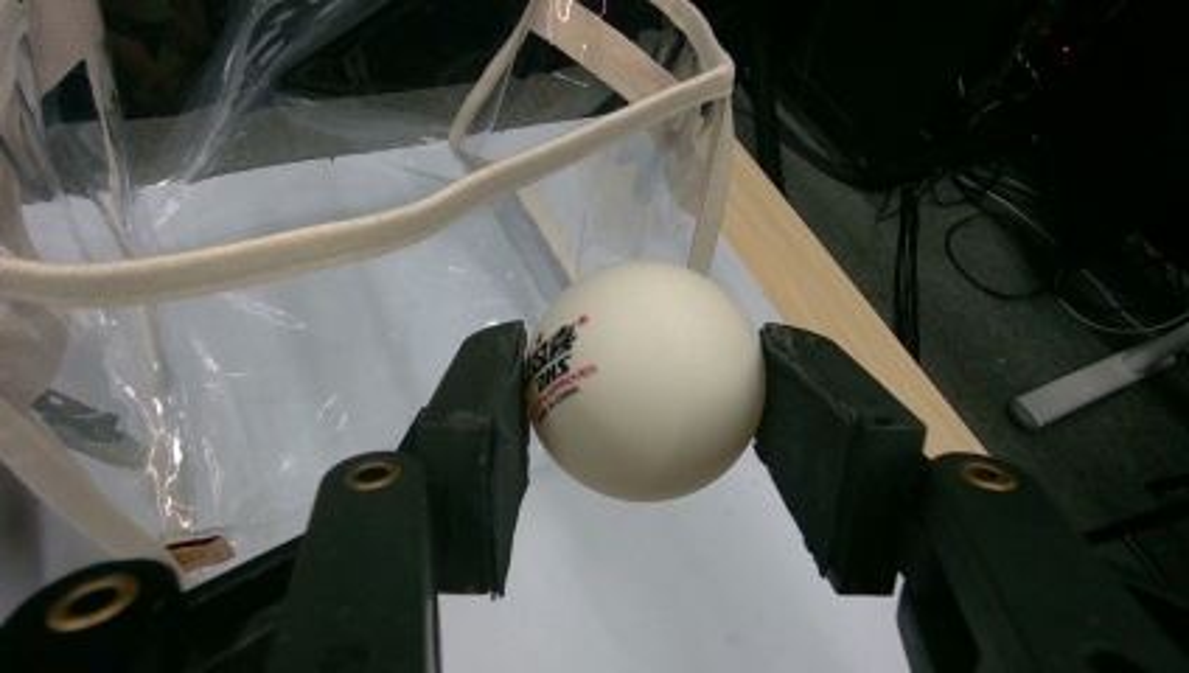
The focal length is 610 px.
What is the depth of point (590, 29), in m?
0.323
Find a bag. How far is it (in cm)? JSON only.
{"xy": [270, 245], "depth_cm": 12.2}
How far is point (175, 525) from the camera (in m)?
0.284
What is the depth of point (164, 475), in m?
0.295
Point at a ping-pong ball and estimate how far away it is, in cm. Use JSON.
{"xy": [646, 357], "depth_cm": 8.1}
